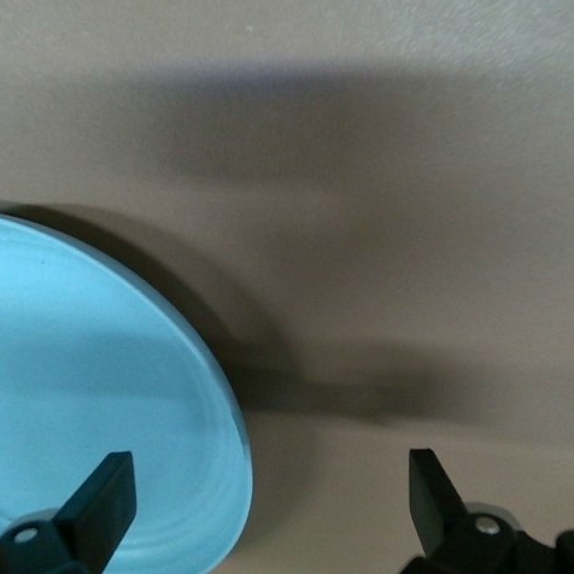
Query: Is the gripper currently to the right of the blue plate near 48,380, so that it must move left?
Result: Yep
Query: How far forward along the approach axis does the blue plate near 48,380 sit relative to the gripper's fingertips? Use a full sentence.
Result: The fingertips would come level with the blue plate near 48,380 after a forward move of 0.044 meters.
